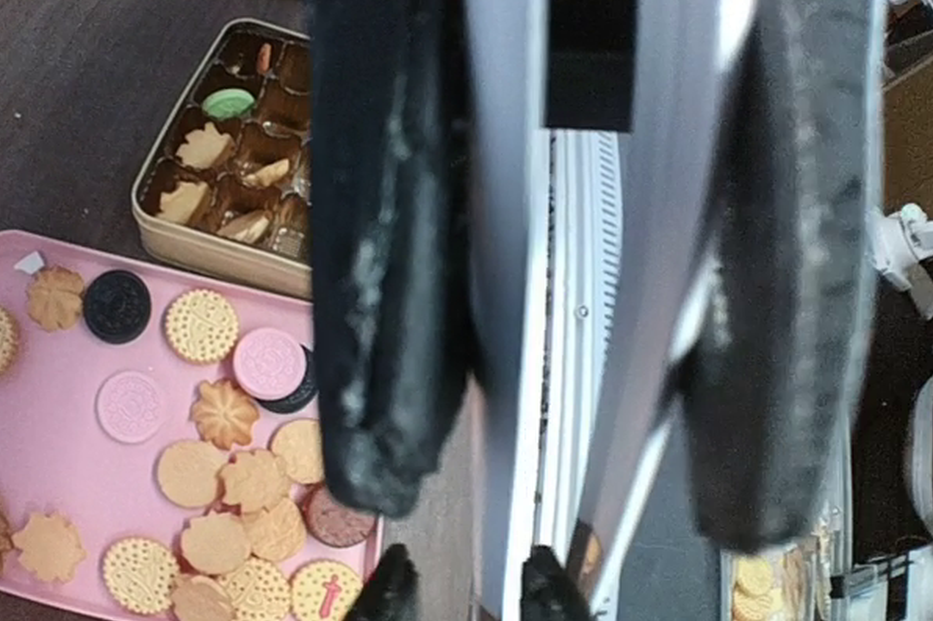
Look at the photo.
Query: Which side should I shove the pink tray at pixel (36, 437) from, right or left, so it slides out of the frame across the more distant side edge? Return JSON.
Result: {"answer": "left"}
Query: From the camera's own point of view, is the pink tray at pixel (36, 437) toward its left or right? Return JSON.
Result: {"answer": "left"}
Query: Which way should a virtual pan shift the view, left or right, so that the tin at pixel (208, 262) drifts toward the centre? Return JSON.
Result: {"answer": "left"}
